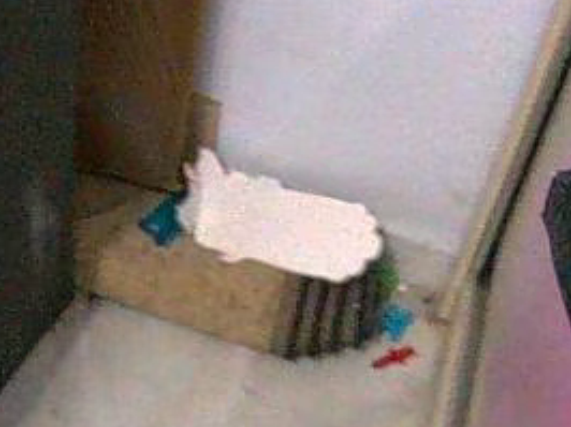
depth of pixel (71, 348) Somewhere near 102.7 centimeters.
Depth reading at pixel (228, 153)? Its depth is about 119.0 centimeters.
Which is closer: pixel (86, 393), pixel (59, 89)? It's pixel (59, 89).
